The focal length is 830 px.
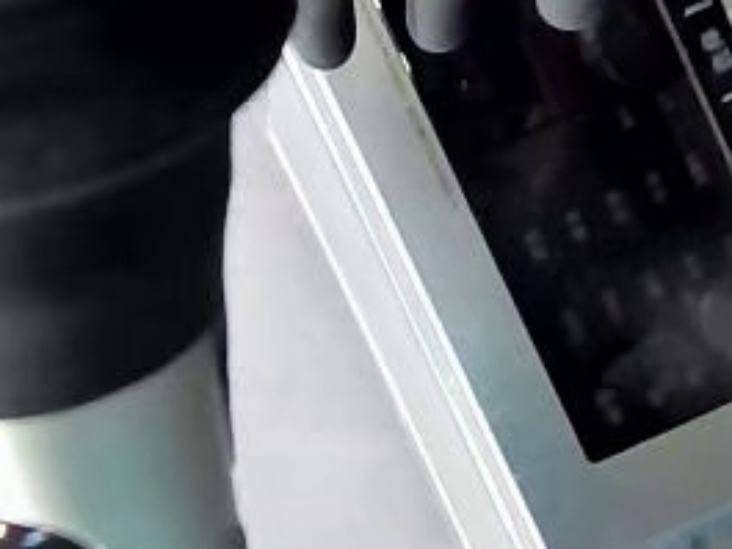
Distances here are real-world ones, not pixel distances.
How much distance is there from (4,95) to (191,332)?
0.027 metres

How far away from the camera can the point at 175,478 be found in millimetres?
80

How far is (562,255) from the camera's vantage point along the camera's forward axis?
0.250m

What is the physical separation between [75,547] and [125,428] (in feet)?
0.046

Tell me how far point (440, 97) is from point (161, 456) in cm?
18.3

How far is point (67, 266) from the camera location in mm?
62

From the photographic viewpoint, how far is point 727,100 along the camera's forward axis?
253 millimetres

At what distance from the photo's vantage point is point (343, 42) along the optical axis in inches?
7.50

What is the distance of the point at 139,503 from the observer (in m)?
0.079

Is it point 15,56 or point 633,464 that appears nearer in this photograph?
point 15,56

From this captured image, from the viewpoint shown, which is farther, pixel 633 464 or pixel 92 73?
pixel 633 464

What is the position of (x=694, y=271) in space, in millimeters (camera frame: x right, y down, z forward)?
(101, -1, 254)

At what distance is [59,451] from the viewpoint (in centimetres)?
7.1

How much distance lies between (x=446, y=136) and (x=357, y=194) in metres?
0.033

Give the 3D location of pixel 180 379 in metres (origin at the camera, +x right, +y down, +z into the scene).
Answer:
(-0.016, 0.009, 0.074)

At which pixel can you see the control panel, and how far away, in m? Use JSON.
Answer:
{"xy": [650, 205], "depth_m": 0.251}

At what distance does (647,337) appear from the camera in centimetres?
25.4
